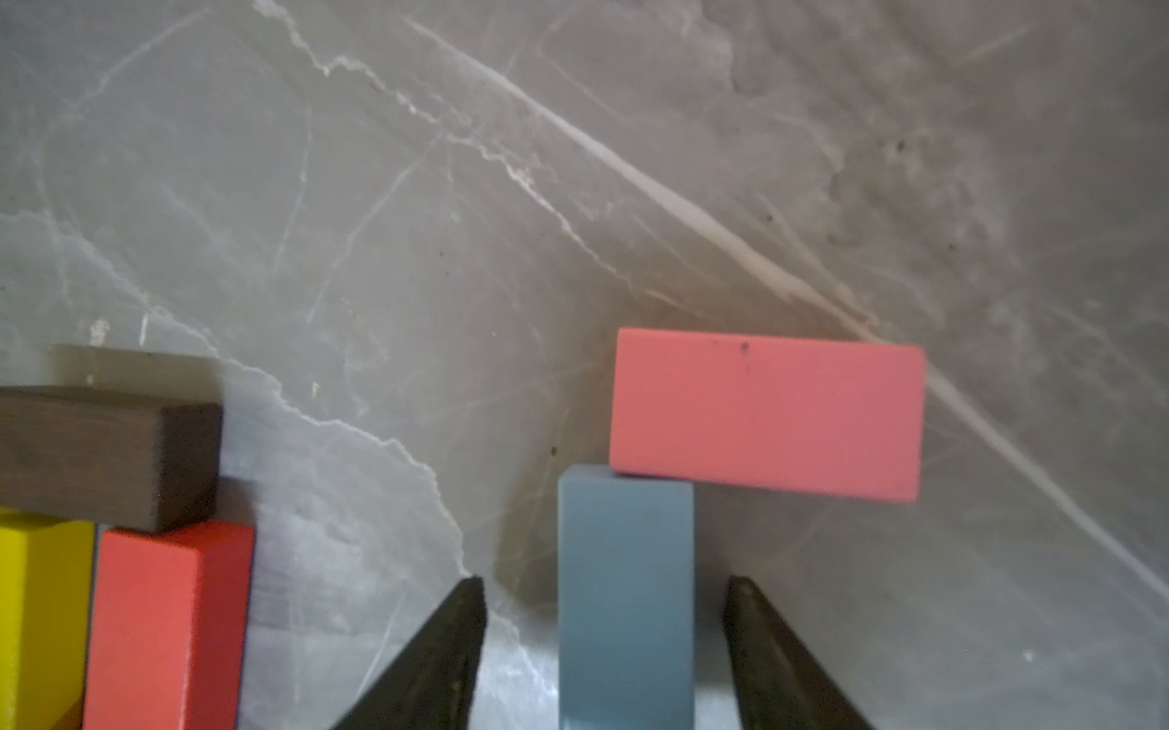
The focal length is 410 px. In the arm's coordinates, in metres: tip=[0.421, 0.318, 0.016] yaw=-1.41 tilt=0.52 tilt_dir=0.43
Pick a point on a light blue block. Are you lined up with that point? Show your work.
Light blue block: at (627, 521)
Going straight down, the gripper lands at: (599, 602)
Offset right in the image: about 0.007 m
Offset up in the image: about 0.019 m
Image right, in the arm's axes = (cos(yaw), sin(yaw)) = (cos(-1.41), sin(-1.41)) = (0.160, -0.987)
Image up, in the arm's axes = (-sin(yaw), cos(yaw)) = (0.987, 0.160)
Move = offset right * image right + offset up * image up = 0.007 * (0.160, -0.987) + 0.019 * (0.987, 0.160) = (0.020, -0.004) m
Goal = tip + move = (0.421, 0.318) + (0.020, -0.004) = (0.441, 0.314) m
Distance to move = sqrt(0.020^2 + (-0.004)^2) = 0.02040 m
Lined up (within 0.02 m)? 0.02040 >= 0.02, so no
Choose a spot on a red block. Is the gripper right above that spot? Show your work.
Red block: at (732, 409)
Going straight down, the gripper lands at: (599, 602)
Offset right in the image: about 0.028 m
Offset up in the image: about 0.042 m
Image right, in the arm's axes = (cos(yaw), sin(yaw)) = (cos(-1.41), sin(-1.41)) = (0.160, -0.987)
Image up, in the arm's axes = (-sin(yaw), cos(yaw)) = (0.987, 0.160)
Move = offset right * image right + offset up * image up = 0.028 * (0.160, -0.987) + 0.042 * (0.987, 0.160) = (0.046, -0.021) m
Goal = tip + move = (0.421, 0.318) + (0.046, -0.021) = (0.467, 0.297) m
Distance to move = sqrt(0.046^2 + (-0.021)^2) = 0.051 m
Lined up (within 0.02 m)? 0.051 >= 0.02, so no
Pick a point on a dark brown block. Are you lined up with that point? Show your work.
Dark brown block: at (107, 457)
Going straight down, the gripper lands at: (599, 602)
Offset right in the image: about -0.124 m
Offset up in the image: about 0.028 m
Image right, in the arm's axes = (cos(yaw), sin(yaw)) = (cos(-1.41), sin(-1.41)) = (0.160, -0.987)
Image up, in the arm's axes = (-sin(yaw), cos(yaw)) = (0.987, 0.160)
Move = offset right * image right + offset up * image up = -0.124 * (0.160, -0.987) + 0.028 * (0.987, 0.160) = (0.008, 0.127) m
Goal = tip + move = (0.421, 0.318) + (0.008, 0.127) = (0.429, 0.445) m
Distance to move = sqrt(0.008^2 + 0.127^2) = 0.127 m
Lined up (within 0.02 m)? 0.127 >= 0.02, so no
